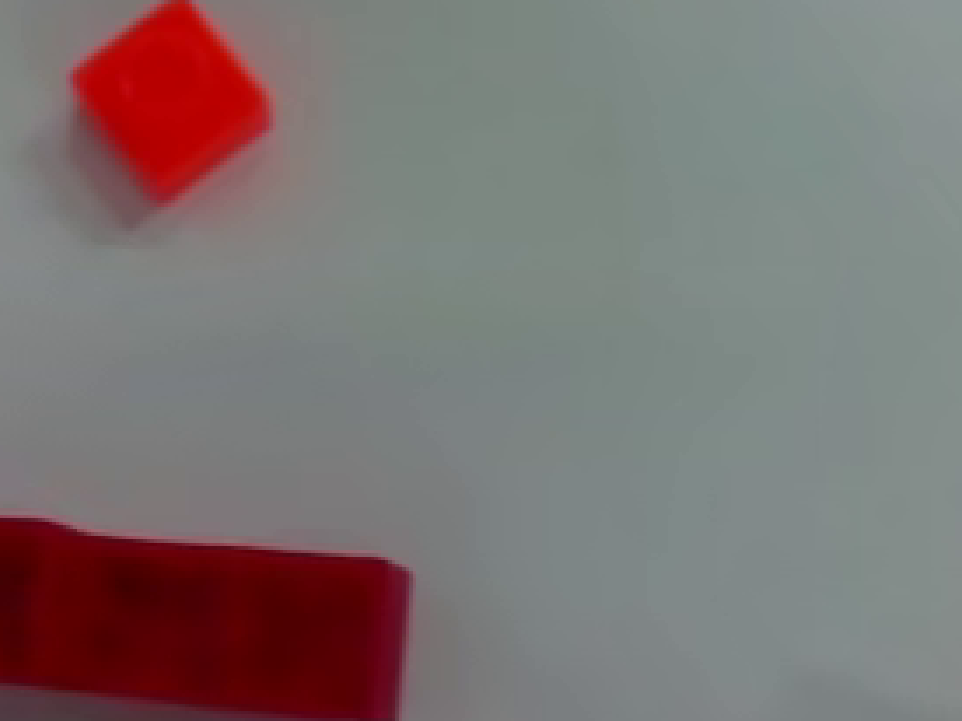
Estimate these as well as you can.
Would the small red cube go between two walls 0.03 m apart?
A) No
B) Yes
B
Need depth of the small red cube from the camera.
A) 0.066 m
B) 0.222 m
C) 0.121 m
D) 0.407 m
B
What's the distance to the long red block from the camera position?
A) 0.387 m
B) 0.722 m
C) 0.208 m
C
